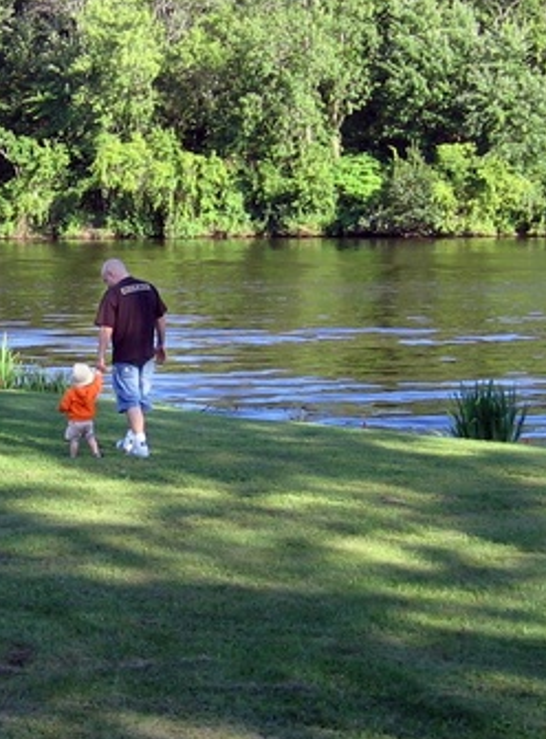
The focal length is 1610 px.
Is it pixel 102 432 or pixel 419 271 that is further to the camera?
pixel 419 271

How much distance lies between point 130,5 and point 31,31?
22.3 ft

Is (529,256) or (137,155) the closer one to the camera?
(529,256)

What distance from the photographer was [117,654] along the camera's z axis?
7485mm

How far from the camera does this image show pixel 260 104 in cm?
7255

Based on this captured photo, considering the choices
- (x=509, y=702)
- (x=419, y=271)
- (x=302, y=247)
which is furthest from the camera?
(x=302, y=247)

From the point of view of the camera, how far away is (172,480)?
40.0ft

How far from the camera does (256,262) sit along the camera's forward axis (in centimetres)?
5610

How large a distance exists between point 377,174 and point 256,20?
348 inches

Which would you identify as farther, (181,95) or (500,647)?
(181,95)

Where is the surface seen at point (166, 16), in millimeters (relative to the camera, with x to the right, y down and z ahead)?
(-5001, -16554, 74850)

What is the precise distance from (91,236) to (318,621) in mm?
66425

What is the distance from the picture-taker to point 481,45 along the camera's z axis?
71.5m

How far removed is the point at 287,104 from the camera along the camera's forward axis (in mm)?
72571

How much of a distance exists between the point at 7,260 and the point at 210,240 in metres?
13.4

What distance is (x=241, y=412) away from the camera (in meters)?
23.9

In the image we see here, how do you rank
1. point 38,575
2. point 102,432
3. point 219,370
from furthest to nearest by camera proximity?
1. point 219,370
2. point 102,432
3. point 38,575

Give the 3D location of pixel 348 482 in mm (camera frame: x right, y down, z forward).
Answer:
(577, 861, 12284)

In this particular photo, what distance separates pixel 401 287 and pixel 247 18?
97.6ft

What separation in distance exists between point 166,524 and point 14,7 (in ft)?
238

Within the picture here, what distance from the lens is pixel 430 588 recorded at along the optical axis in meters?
8.82

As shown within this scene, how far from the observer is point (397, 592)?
8699mm

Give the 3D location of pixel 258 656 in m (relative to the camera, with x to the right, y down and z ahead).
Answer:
(-0.07, 1.33, 7.48)
